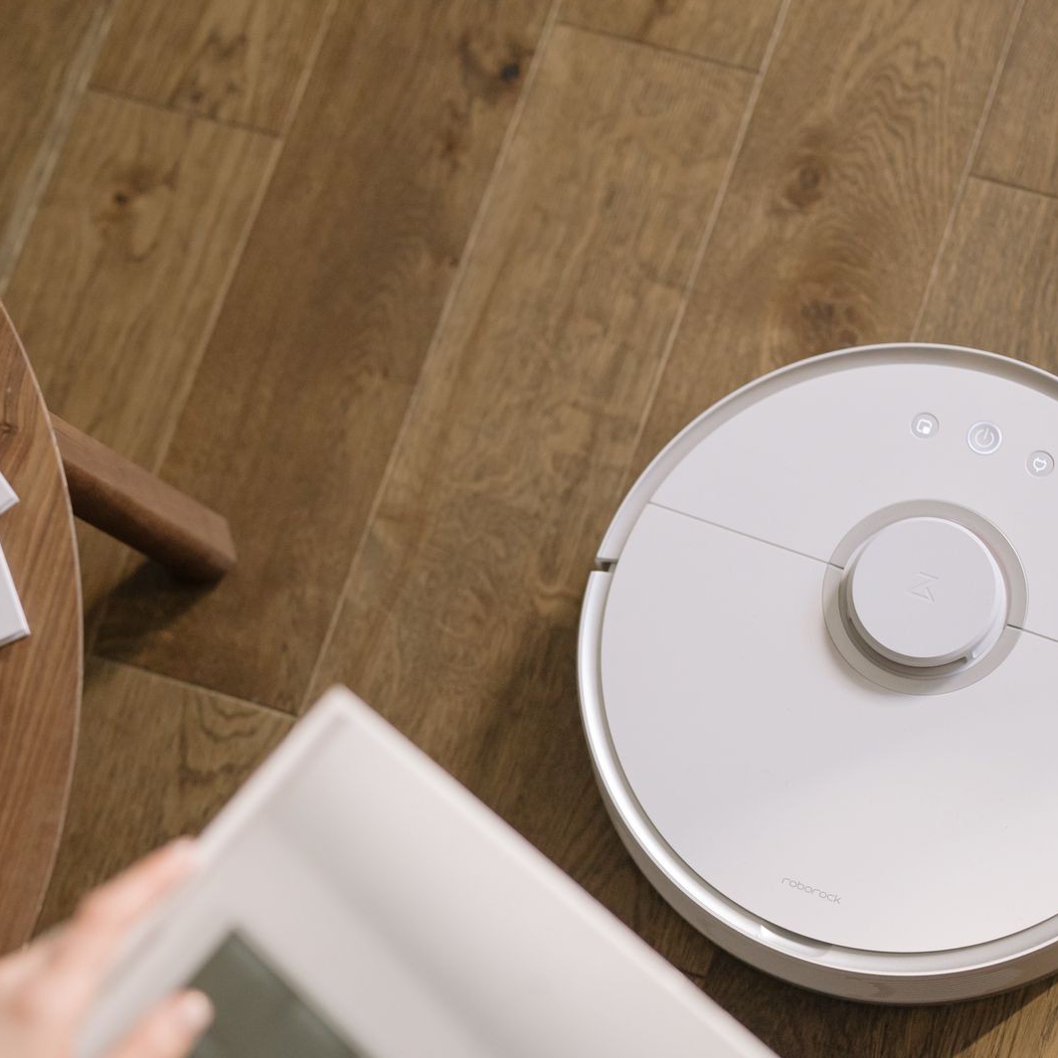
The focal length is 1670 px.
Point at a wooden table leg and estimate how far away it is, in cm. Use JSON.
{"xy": [141, 508], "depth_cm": 95.9}
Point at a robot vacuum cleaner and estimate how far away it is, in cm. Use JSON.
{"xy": [911, 672], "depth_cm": 85.2}
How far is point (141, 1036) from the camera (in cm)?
58.3
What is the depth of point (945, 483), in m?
0.87
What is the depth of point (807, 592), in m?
0.87
